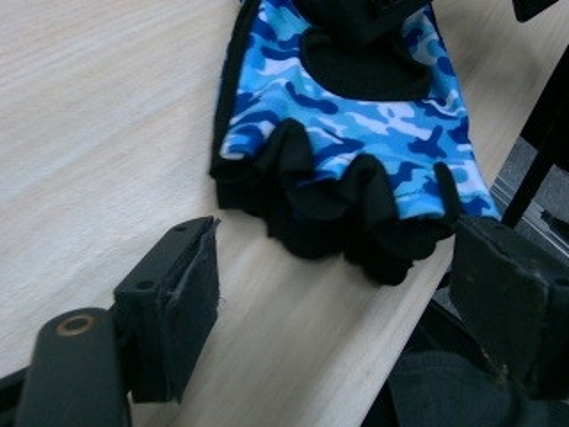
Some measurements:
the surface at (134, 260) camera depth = 11 cm
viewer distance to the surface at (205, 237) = 8 cm
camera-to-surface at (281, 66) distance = 13 cm
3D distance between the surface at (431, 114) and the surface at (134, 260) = 11 cm
